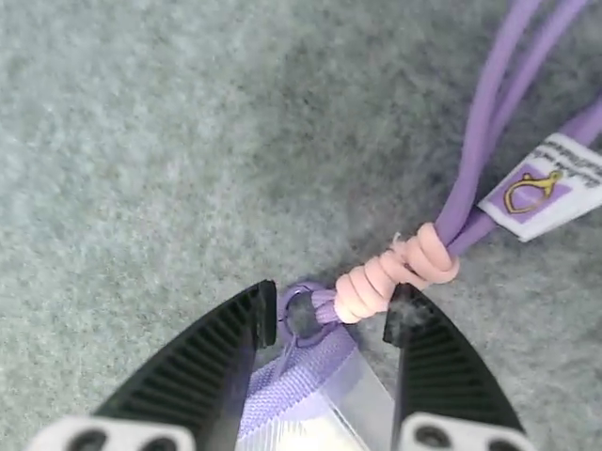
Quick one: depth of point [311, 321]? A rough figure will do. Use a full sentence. The distance from the camera to point [311, 321] is 6in.
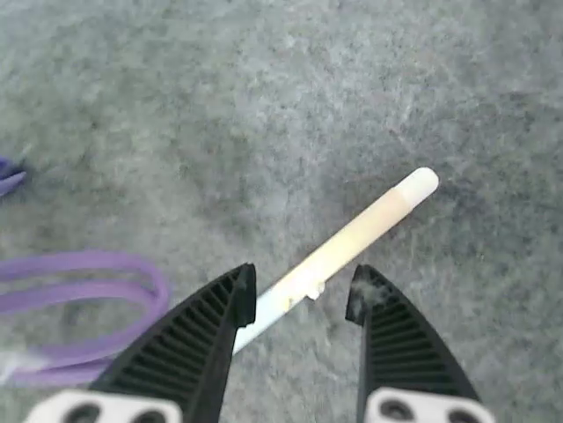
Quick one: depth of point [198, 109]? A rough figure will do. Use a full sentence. The distance from the camera to point [198, 109] is 7in.
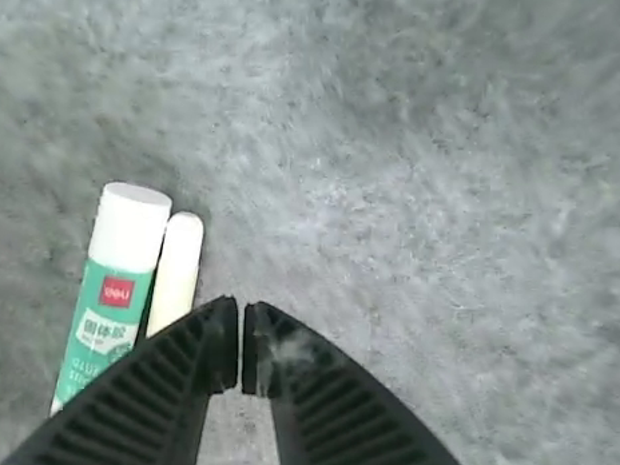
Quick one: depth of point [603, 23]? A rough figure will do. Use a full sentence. The distance from the camera to point [603, 23] is 6in.
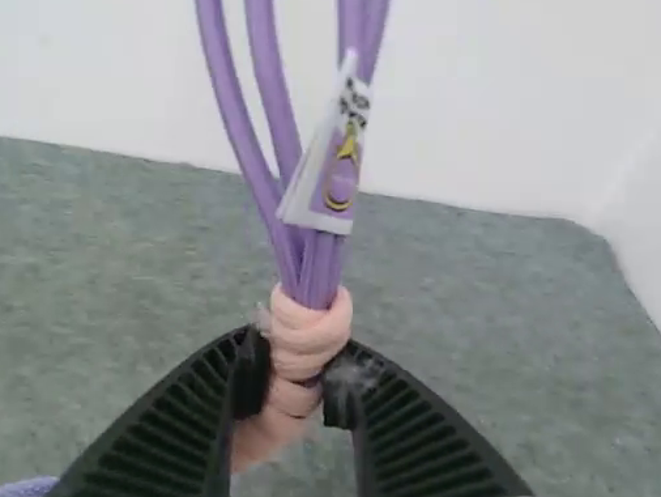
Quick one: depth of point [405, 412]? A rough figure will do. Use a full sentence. The distance from the camera to point [405, 412] is 4in.
